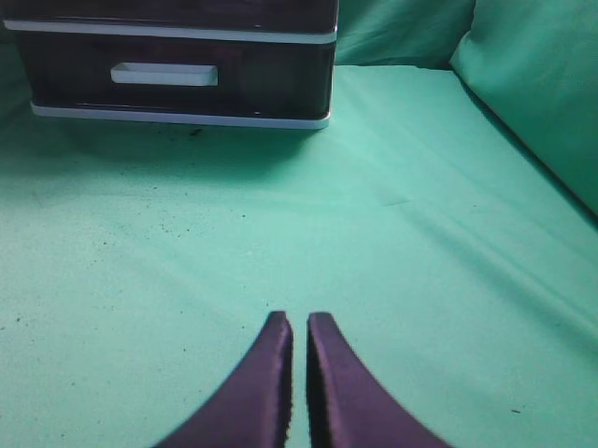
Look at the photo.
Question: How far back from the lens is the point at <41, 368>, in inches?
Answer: 10.2 inches

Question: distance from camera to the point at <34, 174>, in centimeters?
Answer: 41.5 centimeters

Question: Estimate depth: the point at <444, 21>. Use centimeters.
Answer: 61.8 centimeters

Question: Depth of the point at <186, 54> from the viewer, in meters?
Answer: 0.452 meters

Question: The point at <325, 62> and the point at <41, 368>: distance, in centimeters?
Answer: 34.3 centimeters

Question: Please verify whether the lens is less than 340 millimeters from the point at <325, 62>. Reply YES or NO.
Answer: NO

